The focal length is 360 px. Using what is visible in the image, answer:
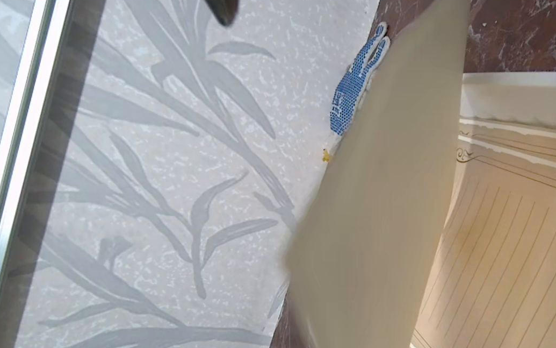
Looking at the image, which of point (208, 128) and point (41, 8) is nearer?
point (41, 8)

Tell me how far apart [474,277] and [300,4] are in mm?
510

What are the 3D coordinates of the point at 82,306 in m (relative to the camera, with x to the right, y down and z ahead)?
(-0.279, 0.189, 0.605)

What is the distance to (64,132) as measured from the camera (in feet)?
1.911

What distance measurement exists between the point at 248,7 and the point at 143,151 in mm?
256

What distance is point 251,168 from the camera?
639mm

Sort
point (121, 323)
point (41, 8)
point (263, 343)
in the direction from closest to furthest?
point (41, 8), point (121, 323), point (263, 343)

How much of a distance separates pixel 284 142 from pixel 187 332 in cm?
34.3

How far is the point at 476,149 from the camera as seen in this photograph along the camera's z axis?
11.55 inches

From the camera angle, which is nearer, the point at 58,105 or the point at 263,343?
the point at 58,105

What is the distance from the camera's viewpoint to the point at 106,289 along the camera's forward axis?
61.0cm

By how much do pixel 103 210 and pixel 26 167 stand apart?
100mm

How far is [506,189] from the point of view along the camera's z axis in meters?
0.251

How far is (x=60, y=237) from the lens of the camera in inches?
23.35

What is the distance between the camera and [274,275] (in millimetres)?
665

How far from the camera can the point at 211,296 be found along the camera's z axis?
2.117 ft

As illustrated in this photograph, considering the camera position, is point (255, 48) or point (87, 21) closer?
point (87, 21)

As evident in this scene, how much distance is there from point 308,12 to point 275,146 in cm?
20.9

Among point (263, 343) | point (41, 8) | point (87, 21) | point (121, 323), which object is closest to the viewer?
point (41, 8)

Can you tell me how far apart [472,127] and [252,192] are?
410 mm

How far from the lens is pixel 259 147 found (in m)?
0.639

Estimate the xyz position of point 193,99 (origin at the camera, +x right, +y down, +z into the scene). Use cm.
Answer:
(-11.7, -10.0, 61.2)

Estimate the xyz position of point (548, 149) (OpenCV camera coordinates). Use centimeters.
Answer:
(19.0, -1.9, 22.3)
